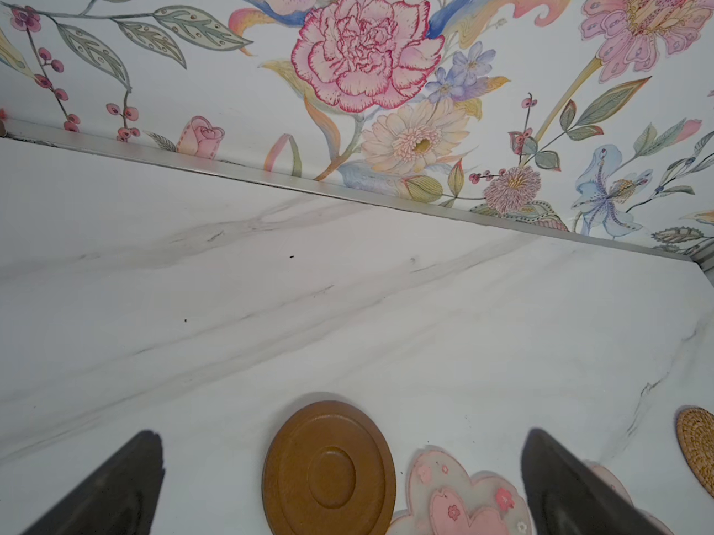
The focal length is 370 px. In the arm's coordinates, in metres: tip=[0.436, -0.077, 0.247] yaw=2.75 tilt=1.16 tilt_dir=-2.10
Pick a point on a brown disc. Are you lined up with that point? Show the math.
Brown disc: at (327, 467)
Spot straight below the gripper: (243, 526)
Error right in the picture ≈ 0.061 m
Error up in the picture ≈ 0.036 m
Picture right, in the arm's axes = (cos(yaw), sin(yaw)) = (cos(2.75), sin(2.75)) = (-0.924, 0.382)
Picture up, in the arm's axes = (-sin(yaw), cos(yaw)) = (-0.382, -0.924)
Move = error right × picture right + error up × picture up = 0.061 × (-0.924, 0.382) + 0.036 × (-0.382, -0.924) = (-0.070, -0.010) m
Goal = tip + move = (0.436, -0.077) + (-0.070, -0.010) = (0.366, -0.087) m
Length of the move = √((-0.070)² + (-0.010)²) = 0.071 m
Lined up (within 0.02 m)? 0.071 ≥ 0.02, so no
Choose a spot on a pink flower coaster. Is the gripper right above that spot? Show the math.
Pink flower coaster: at (464, 530)
Spot straight below the gripper: (243, 526)
Error right in the picture ≈ 0.184 m
Error up in the picture ≈ -0.002 m
Picture right, in the arm's axes = (cos(yaw), sin(yaw)) = (cos(2.75), sin(2.75)) = (-0.924, 0.382)
Picture up, in the arm's axes = (-sin(yaw), cos(yaw)) = (-0.382, -0.924)
Move = error right × picture right + error up × picture up = 0.184 × (-0.924, 0.382) + (-0.002) × (-0.382, -0.924) = (-0.169, 0.072) m
Goal = tip + move = (0.436, -0.077) + (-0.169, 0.072) = (0.267, -0.005) m
Length of the move = √((-0.169)² + 0.072²) = 0.184 m
Lined up (within 0.02 m)? 0.184 ≥ 0.02, so no
